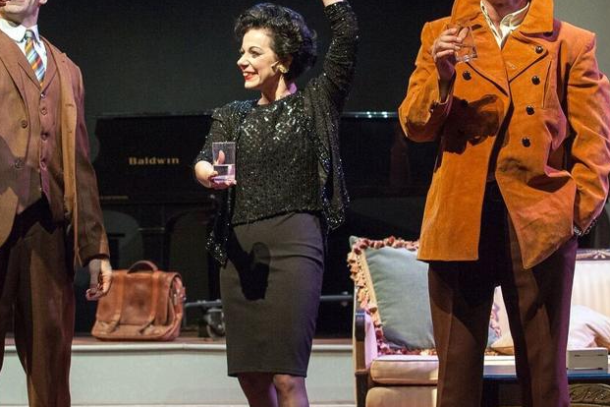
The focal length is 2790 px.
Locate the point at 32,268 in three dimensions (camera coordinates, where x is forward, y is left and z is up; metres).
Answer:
(7.48, 0.73, -0.18)

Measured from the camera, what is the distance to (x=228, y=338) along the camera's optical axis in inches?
293

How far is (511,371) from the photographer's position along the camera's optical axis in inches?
314

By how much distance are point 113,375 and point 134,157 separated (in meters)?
2.81

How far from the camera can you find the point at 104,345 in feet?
37.9

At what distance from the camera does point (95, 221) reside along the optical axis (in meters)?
7.73

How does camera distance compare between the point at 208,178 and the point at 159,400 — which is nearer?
the point at 208,178

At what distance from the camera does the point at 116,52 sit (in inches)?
633

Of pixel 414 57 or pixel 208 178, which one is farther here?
pixel 414 57

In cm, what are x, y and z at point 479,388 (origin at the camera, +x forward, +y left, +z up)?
(697, -44, -46)

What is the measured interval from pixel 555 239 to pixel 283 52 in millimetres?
1254

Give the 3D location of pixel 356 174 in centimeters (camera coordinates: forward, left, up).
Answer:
(1380, -25, 14)

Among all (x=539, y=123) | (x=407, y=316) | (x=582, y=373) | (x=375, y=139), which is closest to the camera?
(x=539, y=123)

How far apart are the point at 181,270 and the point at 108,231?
0.65 m

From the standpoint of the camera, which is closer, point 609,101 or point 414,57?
point 609,101

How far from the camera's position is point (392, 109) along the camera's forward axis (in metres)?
16.0

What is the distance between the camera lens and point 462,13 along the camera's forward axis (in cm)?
709

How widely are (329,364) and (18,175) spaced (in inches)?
167

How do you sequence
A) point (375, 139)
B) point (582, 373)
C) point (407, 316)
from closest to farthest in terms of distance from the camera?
point (582, 373) < point (407, 316) < point (375, 139)

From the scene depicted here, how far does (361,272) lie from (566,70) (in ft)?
11.5

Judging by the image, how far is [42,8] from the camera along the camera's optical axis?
623 inches

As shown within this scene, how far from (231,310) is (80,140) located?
0.73 meters

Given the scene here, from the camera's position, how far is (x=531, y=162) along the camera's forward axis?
669 cm
